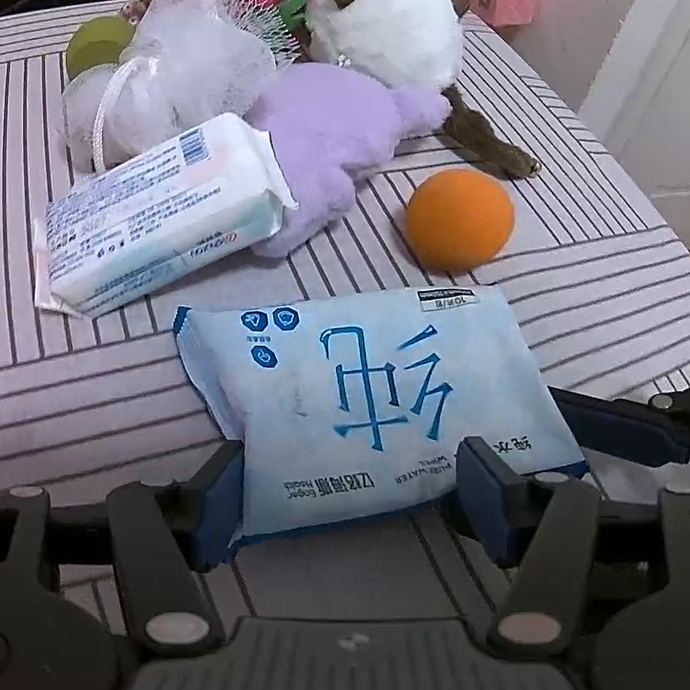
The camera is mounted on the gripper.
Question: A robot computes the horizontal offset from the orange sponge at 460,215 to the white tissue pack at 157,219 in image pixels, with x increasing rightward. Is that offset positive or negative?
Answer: negative

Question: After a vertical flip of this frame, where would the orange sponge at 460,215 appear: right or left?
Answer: right

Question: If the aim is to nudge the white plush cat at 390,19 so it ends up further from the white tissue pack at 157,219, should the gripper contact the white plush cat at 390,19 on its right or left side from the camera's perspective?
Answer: left

